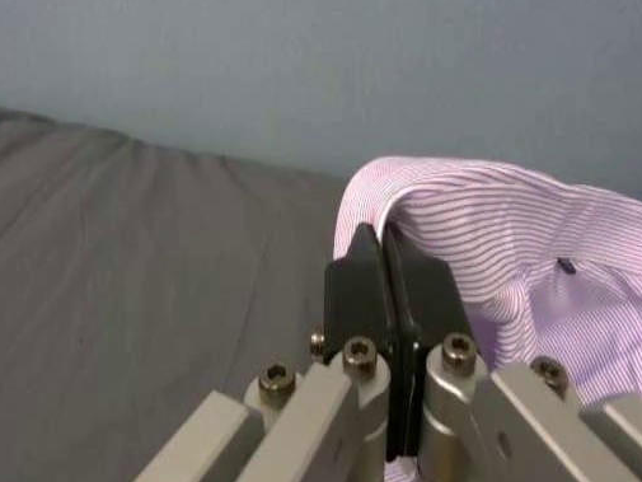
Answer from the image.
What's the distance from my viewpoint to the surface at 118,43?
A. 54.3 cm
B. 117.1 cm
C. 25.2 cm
A

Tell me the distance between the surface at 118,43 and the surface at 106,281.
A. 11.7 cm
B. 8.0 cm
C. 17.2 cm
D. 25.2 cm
D

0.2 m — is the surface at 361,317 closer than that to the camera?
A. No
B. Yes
B

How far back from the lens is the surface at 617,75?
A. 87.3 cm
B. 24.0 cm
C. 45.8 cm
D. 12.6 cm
C

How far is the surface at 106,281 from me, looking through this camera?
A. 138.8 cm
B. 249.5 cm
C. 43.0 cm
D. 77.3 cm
C

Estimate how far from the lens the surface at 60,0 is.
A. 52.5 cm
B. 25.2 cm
A

